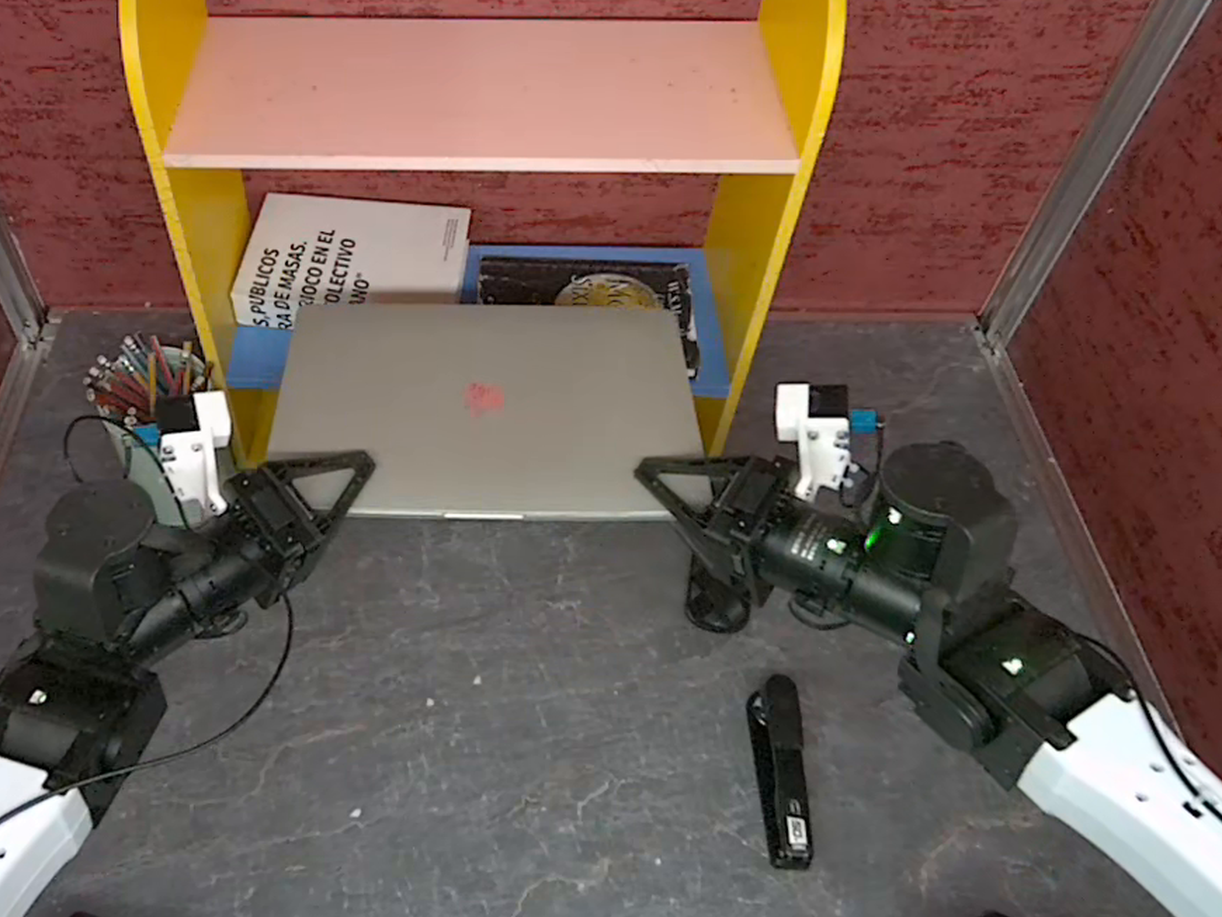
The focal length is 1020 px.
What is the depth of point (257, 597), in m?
0.638
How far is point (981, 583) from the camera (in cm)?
53.5
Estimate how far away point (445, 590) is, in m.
0.997
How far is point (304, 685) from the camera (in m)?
0.935
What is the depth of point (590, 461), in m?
0.694
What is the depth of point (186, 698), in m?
0.924
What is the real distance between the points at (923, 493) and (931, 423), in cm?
66.1
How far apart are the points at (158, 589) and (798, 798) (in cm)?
56.7
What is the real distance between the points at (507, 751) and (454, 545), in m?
0.219
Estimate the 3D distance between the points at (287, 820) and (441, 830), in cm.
13.2
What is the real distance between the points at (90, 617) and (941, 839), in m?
0.722
